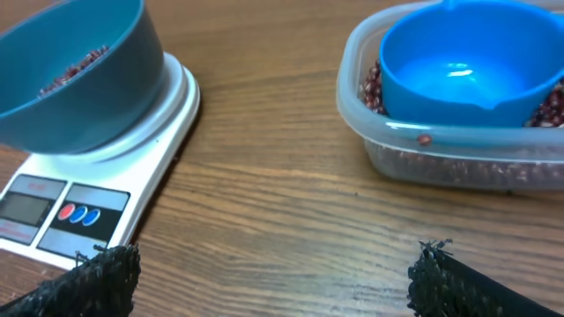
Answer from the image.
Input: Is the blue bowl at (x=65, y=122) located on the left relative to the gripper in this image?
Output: Yes
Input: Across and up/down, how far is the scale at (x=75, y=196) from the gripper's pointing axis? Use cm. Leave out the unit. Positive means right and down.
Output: -17.0, 5.6
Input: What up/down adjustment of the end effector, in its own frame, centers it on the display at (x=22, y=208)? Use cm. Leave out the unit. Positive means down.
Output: 7.0
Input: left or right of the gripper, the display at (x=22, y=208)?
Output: left
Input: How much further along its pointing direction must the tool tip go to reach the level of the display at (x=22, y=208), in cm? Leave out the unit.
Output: 13.1
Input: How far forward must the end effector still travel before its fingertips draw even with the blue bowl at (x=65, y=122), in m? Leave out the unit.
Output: 0.110
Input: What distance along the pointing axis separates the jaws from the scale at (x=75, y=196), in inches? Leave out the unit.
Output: 5.0
